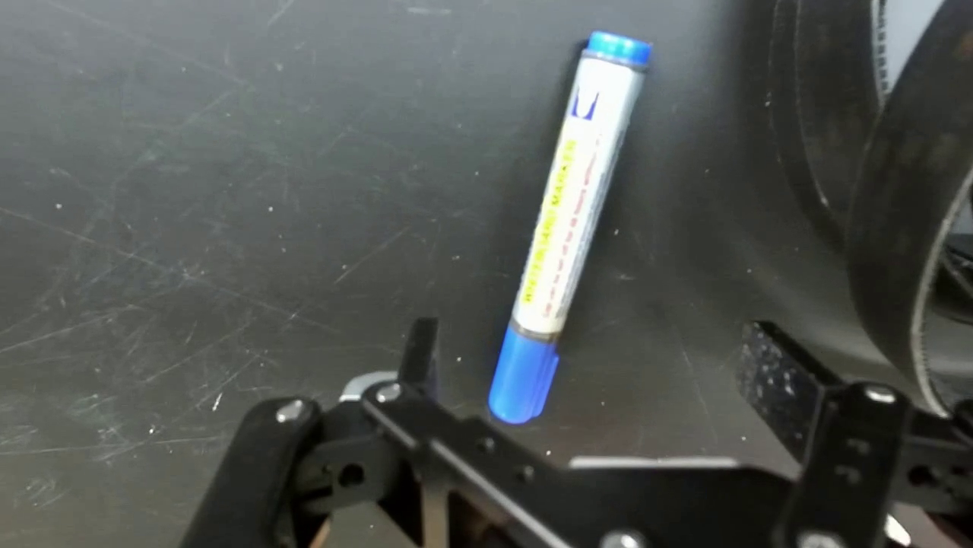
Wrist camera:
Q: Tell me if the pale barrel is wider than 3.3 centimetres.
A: No
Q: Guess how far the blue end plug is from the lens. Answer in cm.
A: Around 14.6 centimetres
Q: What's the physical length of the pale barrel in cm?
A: Around 12.9 centimetres
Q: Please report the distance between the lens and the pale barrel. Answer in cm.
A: Around 16.1 centimetres
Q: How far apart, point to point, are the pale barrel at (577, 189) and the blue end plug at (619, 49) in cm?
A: Around 3.8 centimetres
